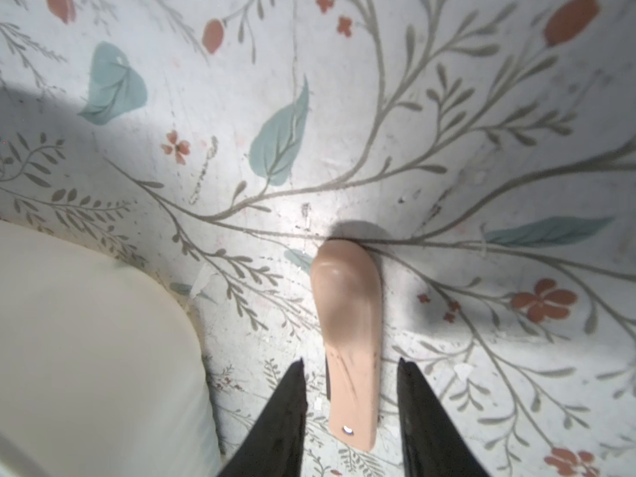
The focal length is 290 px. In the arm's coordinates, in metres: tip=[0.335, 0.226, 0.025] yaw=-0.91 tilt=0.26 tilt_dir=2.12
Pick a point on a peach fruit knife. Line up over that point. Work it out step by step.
Peach fruit knife: pixel (349, 344)
Going straight down, the gripper lands at: (362, 361)
Error right in the image: about -0.004 m
Error up in the image: about 0.006 m
Image right, in the arm's axes = (cos(yaw), sin(yaw)) = (cos(-0.91), sin(-0.91)) = (0.614, -0.790)
Image up, in the arm's axes = (-sin(yaw), cos(yaw)) = (0.790, 0.614)
Move = error right * image right + error up * image up = -0.004 * (0.614, -0.790) + 0.006 * (0.790, 0.614) = (0.002, 0.007) m
Goal = tip + move = (0.335, 0.226) + (0.002, 0.007) = (0.337, 0.233) m
Distance to move = sqrt(0.002^2 + 0.007^2) = 0.007 m
Lined up before moving (within 0.02 m)? 0.007 < 0.02, so yes
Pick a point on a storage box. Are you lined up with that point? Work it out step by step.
Storage box: pixel (66, 341)
Going straight down, the gripper lands at: (362, 361)
Error right in the image: about -0.091 m
Error up in the image: about 0.011 m
Image right, in the arm's axes = (cos(yaw), sin(yaw)) = (cos(-0.91), sin(-0.91)) = (0.614, -0.790)
Image up, in the arm's axes = (-sin(yaw), cos(yaw)) = (0.790, 0.614)
Move = error right * image right + error up * image up = -0.091 * (0.614, -0.790) + 0.011 * (0.790, 0.614) = (-0.047, 0.079) m
Goal = tip + move = (0.335, 0.226) + (-0.047, 0.079) = (0.288, 0.305) m
Distance to move = sqrt((-0.047)^2 + 0.079^2) = 0.092 m
Lined up (within 0.02 m)? 0.092 >= 0.02, so no
